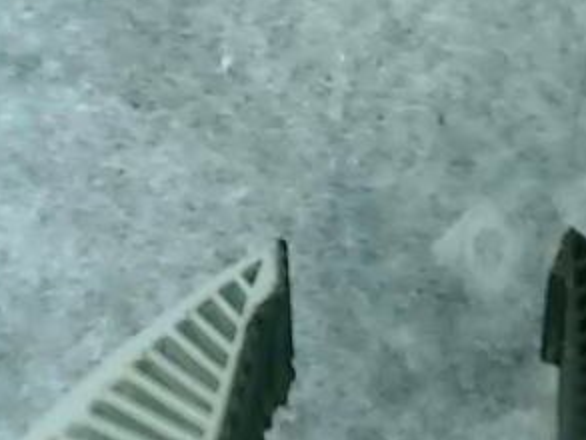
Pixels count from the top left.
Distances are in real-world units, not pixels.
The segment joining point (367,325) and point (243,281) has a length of 33 mm.
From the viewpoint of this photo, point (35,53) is 141 mm away.
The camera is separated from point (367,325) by 146 mm.
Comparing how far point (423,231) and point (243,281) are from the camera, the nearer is point (243,281).
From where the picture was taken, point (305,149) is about 142 mm away.
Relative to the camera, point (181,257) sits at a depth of 144 mm.
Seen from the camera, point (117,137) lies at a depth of 143 mm.
